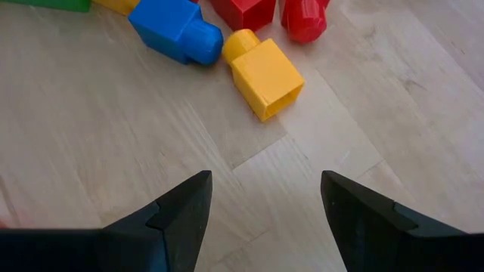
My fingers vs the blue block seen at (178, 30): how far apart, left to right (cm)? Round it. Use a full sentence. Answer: Taken left-right from the claw, the blue block seen at (178, 30) is located 5 cm left.
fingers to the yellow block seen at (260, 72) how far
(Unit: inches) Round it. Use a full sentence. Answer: The gap between the jaw tips and the yellow block seen at (260, 72) is about 3 in.
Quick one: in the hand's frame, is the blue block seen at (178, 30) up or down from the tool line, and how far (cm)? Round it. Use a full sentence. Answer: The up/down offset of the blue block seen at (178, 30) from the tool axis, in the tool frame, is 7 cm up.
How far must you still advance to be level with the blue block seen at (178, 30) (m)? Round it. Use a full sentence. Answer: To be level with the blue block seen at (178, 30), the gripper must still advance 0.08 m.
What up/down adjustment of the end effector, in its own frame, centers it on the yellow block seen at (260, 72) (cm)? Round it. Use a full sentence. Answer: The TCP, moving up or down in gripper coordinates to center on the yellow block seen at (260, 72), needs to go 4 cm up.
